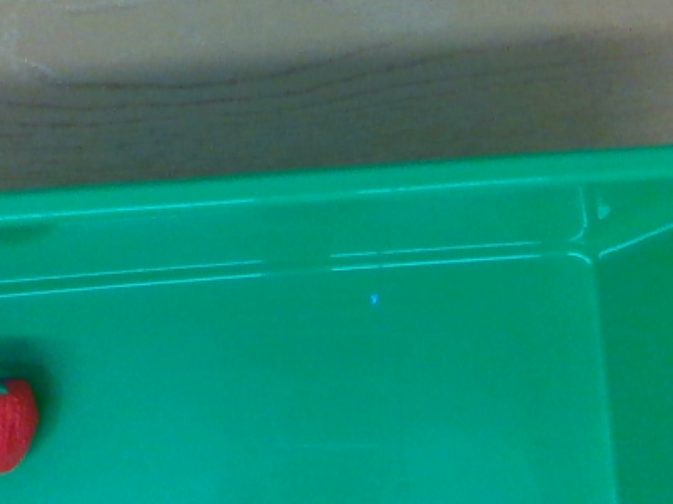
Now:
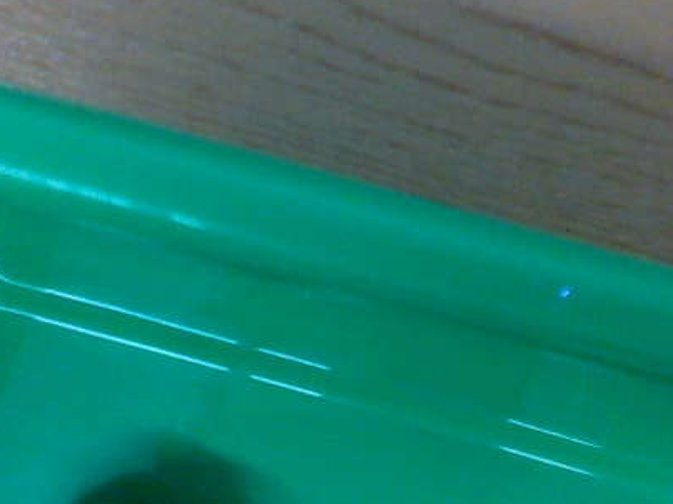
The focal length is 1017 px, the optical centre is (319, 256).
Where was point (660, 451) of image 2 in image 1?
[219, 257]
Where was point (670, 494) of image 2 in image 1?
[232, 275]
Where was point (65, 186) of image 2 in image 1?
out of view
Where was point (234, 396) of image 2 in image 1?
[17, 306]
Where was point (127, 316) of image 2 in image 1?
out of view
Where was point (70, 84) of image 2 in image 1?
out of view
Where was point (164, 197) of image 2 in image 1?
out of view
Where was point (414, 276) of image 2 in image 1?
out of view
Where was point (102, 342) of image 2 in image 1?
out of view
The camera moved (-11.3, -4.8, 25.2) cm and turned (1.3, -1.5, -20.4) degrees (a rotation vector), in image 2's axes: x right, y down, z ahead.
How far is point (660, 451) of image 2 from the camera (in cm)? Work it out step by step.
In image 1: (219, 257)
Lens distortion: small
With the camera's turn undone = (219, 257) rotated by (-1.3, 1.5, 20.4) degrees = (247, 249)
Shift in x = 247 - 660 = -413 px
Pixels from centre = 247 - 319 = -72 px
Depth = (focal length × move right - pixels from centre × move ahead) / shift = (1017 × (-11.3) - (-72) × 25.2) / (-413) = (-11492.1 - (-1814.4)) / (-413) = -9677.7 / (-413) = 23.4 cm
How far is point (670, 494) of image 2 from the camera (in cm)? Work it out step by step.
In image 1: (232, 275)
Lens distortion: small
With the camera's turn undone = (232, 275) rotated by (-1.3, 1.5, 20.4) degrees = (253, 271)
Shift in x = 253 - 670 = -417 px
Pixels from centre = 253 - 319 = -66 px
Depth = (focal length × move right - pixels from centre × move ahead) / shift = (1017 × (-11.3) - (-66) × 25.2) / (-417) = (-11492.1 - (-1663.2)) / (-417) = -9828.9 / (-417) = 23.6 cm
